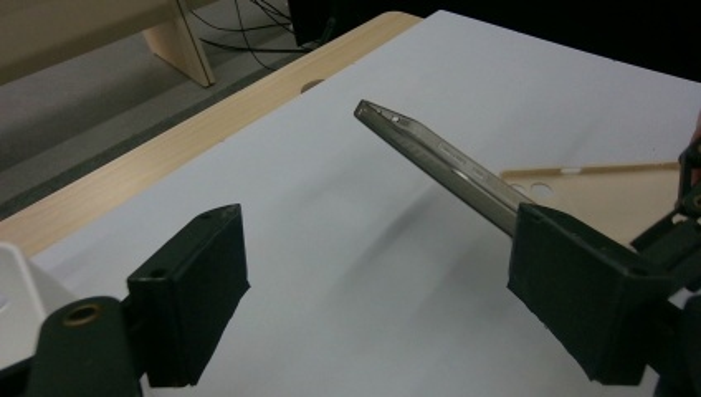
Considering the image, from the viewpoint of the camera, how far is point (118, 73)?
6.075 feet

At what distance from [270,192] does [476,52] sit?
32.9 cm

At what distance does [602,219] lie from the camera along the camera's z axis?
0.944 ft

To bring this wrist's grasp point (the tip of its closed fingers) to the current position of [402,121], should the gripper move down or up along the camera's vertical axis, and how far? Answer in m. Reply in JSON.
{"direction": "up", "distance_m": 0.048}

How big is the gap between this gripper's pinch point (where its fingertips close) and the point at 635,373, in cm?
6.9

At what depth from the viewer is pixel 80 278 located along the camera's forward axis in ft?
0.921

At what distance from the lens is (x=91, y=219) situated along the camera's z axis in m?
0.353

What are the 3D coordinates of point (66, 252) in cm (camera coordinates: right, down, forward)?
(-23.9, 4.5, 30.0)

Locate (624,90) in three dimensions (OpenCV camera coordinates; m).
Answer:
(0.301, -0.119, 0.391)

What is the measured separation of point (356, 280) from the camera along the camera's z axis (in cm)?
26.8

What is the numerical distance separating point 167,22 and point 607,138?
1.716 m

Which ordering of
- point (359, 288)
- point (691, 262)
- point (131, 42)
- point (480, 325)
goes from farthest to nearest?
point (131, 42)
point (359, 288)
point (480, 325)
point (691, 262)

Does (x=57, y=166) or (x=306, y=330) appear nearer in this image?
(x=306, y=330)

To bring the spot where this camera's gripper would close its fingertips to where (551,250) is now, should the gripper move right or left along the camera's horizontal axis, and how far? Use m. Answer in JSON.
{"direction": "right", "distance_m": 0.037}

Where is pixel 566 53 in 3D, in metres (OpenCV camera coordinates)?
(0.270, -0.181, 0.444)

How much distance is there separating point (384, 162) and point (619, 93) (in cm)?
27.5

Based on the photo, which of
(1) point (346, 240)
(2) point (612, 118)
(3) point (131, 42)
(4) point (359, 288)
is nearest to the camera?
(4) point (359, 288)

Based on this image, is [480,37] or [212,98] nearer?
[480,37]

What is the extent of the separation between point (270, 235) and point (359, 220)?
2.97 inches

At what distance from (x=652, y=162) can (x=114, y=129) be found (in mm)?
1797

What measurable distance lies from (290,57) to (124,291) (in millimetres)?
1730

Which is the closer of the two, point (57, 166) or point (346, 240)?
point (346, 240)

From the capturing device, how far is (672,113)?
1.184 feet

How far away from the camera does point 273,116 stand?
407 millimetres

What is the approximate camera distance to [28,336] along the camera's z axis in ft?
0.611

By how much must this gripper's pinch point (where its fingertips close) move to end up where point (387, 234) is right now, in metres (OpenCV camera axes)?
(0.021, 0.021, 0.180)

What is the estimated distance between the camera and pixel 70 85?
5.961ft
